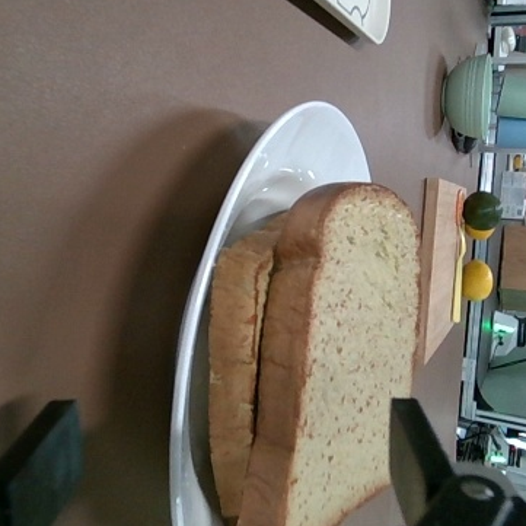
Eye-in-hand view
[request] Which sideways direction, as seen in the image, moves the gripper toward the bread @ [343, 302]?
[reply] right
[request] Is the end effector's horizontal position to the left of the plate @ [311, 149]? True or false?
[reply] true
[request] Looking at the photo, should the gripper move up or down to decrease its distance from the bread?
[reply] up
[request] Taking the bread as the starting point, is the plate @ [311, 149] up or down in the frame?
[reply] up
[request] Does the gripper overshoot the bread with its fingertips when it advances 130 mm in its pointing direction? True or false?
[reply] true
